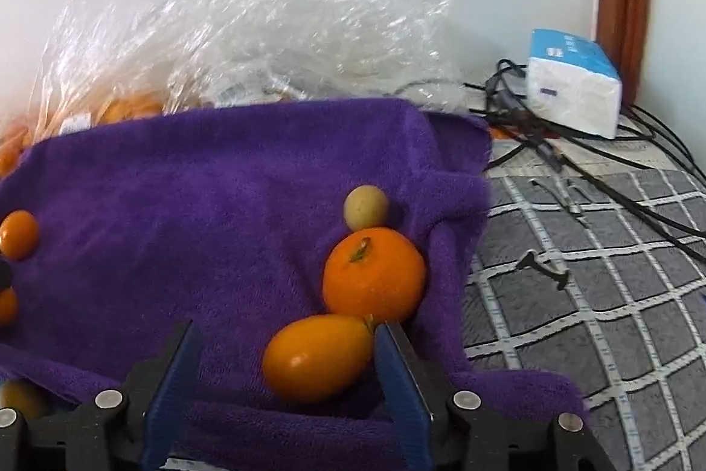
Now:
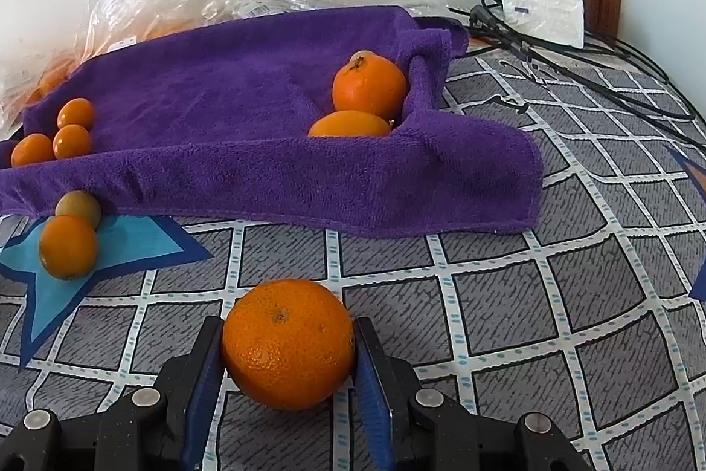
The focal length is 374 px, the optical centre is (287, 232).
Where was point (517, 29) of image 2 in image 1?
[540, 115]
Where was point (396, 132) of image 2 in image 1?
hidden
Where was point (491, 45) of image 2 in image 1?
[516, 144]
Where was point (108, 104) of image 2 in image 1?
[57, 211]
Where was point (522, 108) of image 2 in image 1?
[562, 279]
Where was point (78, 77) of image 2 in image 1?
[26, 167]
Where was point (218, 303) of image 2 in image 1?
out of view
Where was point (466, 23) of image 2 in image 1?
[483, 108]
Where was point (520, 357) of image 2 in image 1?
out of view
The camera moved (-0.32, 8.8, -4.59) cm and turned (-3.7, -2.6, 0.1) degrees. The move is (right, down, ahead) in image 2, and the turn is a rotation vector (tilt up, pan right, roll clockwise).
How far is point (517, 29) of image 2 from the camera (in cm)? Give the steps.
Same point in image 1: (540, 115)
Lens distortion: too large to triangulate
Estimated depth ≈ 28.3 cm
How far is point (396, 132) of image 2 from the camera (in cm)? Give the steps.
Same point in image 1: hidden, so can't triangulate
Estimated depth ≈ 14.3 cm
